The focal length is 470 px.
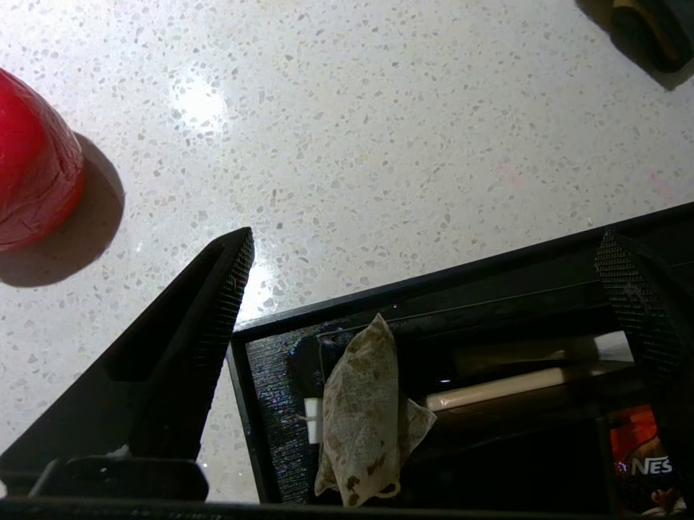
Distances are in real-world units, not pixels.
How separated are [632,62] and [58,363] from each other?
34.8 centimetres

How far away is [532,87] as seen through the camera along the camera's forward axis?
0.258 m

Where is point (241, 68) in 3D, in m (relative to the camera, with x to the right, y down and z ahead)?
(-0.056, -0.104, 0.259)

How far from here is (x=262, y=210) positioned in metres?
0.239

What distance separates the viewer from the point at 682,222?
0.750ft

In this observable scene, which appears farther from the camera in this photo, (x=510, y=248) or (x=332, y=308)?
(x=510, y=248)

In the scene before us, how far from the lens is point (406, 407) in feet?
0.427

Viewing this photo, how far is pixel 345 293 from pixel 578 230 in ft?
0.425

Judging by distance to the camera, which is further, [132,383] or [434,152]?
[434,152]

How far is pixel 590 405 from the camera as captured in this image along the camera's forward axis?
144 millimetres

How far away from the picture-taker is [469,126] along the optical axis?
0.251 m

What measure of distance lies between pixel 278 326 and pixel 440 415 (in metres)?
0.095

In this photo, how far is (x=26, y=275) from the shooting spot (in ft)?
0.761

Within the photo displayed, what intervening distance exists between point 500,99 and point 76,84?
0.228 metres

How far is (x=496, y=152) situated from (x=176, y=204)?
16.9 cm

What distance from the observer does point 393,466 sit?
0.109 meters

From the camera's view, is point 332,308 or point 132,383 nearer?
point 132,383

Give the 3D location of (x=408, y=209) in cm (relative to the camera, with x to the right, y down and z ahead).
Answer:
(3.2, -2.6, 23.9)

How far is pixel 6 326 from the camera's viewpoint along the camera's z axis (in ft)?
0.742

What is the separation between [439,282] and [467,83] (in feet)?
0.384

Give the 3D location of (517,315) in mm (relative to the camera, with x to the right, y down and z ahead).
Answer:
(52, 17, 138)

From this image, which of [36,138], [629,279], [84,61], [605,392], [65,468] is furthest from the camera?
[84,61]

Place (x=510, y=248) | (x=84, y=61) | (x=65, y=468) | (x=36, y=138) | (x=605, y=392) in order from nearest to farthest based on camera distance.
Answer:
(x=65, y=468), (x=605, y=392), (x=36, y=138), (x=510, y=248), (x=84, y=61)
